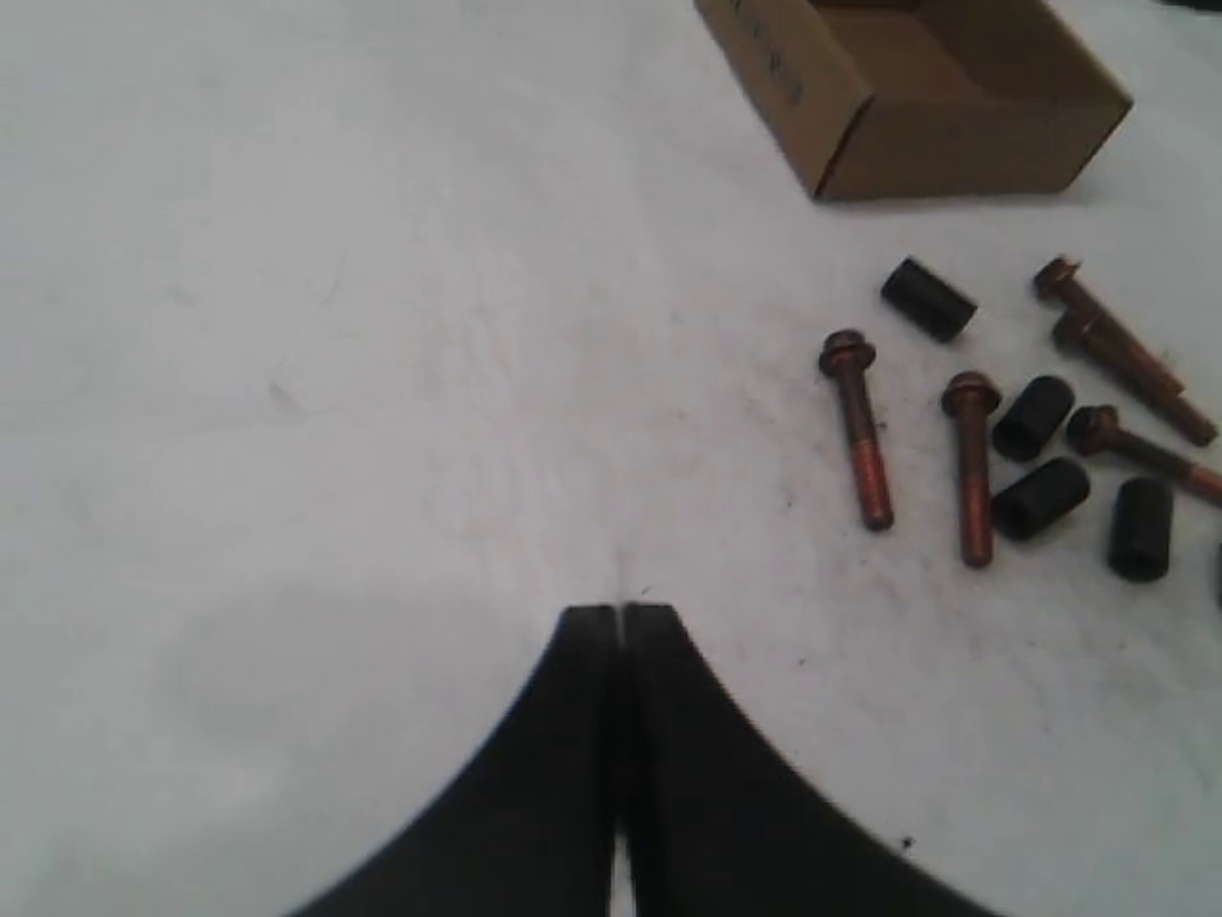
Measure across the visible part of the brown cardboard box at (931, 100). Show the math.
True size ~ 16.5 cm
Edge pixels: (753, 100), (1131, 100)
Size in the image = 1131 - 753 = 378 px
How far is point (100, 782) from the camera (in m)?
0.20
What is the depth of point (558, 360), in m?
0.31
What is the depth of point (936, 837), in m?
0.24
